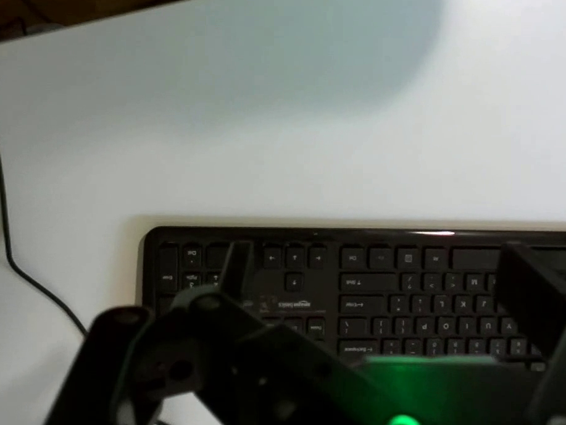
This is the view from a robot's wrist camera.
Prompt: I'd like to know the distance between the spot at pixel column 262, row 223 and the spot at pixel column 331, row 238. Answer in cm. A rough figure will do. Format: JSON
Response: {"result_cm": 6}

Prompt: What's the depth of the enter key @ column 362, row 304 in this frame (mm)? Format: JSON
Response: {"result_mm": 380}

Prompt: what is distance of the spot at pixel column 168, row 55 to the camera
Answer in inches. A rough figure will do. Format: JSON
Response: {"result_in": 14}

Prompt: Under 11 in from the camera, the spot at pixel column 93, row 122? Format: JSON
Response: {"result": false}

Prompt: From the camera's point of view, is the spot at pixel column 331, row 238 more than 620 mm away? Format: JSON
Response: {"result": false}

